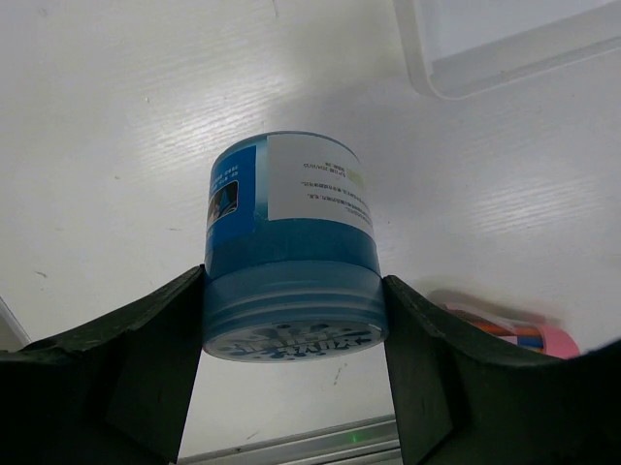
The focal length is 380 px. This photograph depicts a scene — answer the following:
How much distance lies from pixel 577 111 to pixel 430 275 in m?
0.162

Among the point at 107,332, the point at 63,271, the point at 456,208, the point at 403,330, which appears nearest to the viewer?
the point at 107,332

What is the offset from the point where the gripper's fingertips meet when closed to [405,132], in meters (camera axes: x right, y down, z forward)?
(0.076, -0.093, 0.130)

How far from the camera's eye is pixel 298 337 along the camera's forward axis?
118mm

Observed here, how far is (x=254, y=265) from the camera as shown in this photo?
4.42 inches

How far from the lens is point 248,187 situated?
127 mm

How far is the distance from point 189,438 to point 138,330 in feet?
1.237

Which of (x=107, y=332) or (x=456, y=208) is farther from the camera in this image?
(x=456, y=208)

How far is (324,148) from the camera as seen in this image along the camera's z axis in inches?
5.46

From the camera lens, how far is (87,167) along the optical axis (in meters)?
0.290

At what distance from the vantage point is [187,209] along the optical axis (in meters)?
0.303

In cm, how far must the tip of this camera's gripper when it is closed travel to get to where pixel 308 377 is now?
24.6

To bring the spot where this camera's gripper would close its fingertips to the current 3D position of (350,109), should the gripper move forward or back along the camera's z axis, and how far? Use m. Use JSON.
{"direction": "forward", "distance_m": 0.125}

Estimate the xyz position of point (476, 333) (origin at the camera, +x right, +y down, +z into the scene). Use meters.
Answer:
(0.038, 0.022, 0.087)

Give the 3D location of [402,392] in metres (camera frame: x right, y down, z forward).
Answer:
(0.026, 0.045, 0.108)

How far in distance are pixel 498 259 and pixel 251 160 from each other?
0.259m

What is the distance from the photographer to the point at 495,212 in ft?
0.989

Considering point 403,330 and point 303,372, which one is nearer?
point 403,330

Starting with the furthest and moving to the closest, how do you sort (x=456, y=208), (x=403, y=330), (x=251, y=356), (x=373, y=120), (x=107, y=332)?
(x=456, y=208) → (x=373, y=120) → (x=251, y=356) → (x=403, y=330) → (x=107, y=332)

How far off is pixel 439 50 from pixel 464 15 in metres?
0.025

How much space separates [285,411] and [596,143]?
0.356 m

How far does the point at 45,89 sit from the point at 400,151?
0.856ft

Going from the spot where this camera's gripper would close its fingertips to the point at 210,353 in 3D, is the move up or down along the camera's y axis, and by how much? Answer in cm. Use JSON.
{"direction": "down", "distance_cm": 2.1}

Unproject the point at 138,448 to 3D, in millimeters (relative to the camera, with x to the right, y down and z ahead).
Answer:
(-39, 48, 85)

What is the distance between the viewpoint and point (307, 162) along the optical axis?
13.1 centimetres

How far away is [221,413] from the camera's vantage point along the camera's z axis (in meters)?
0.382
